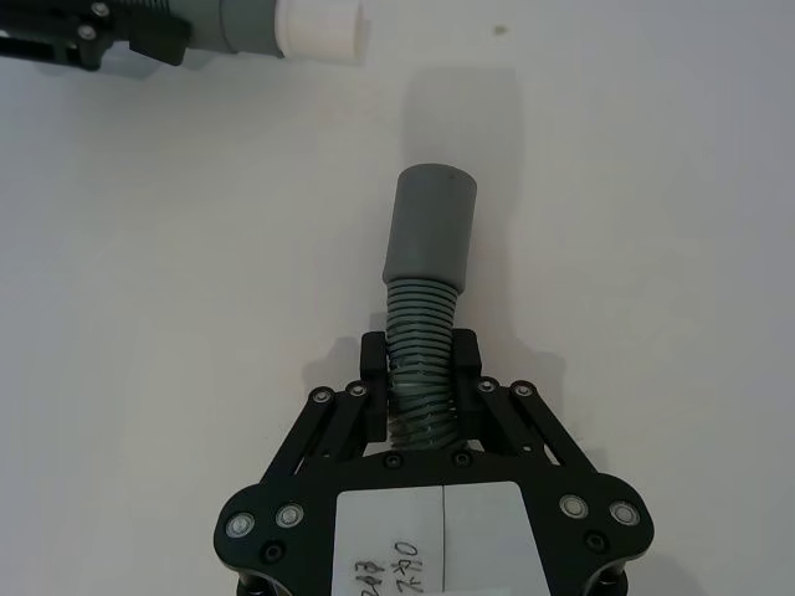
Question: I'm about to grab the plain cuff at pixel <434, 229>. How wide is it?
Answer: 1.1 inches.

Question: what is distance of the plain cuff at pixel <434, 229> to the camera
Answer: 6.4 inches.

Question: Before I go further, how long is the plain cuff at pixel <434, 229>?
Answer: 1.6 inches.

Question: What's the distance from my viewpoint to the ribbed hose at pixel <421, 325>?
Answer: 6.3 inches.

